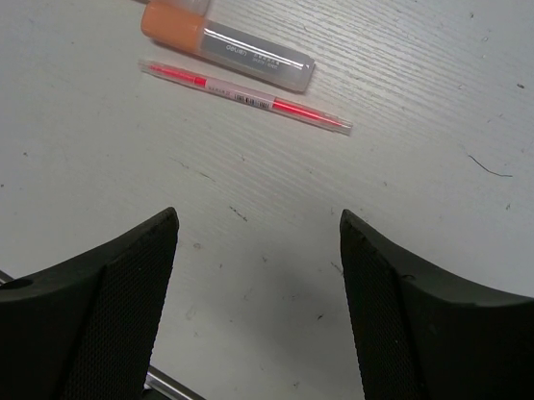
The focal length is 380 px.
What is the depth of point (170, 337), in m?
0.286
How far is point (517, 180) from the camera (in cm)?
22.8
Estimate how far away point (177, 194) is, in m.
0.273
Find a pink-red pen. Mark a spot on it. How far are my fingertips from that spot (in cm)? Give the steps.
Where the fingertips would meet: at (257, 217), depth ≈ 14.9 cm
Pink-red pen: at (220, 87), depth ≈ 25.0 cm
Ahead = object depth − fingertip depth = 25.0 − 14.9 = 10.1 cm
Right of the fingertips ≈ -2.9 cm
Down from the fingertips ≈ -7.4 cm
Total distance = √(ahead² + right² + down²) = √(10.1² + (-2.9)² + (-7.4)²) = 12.9 cm
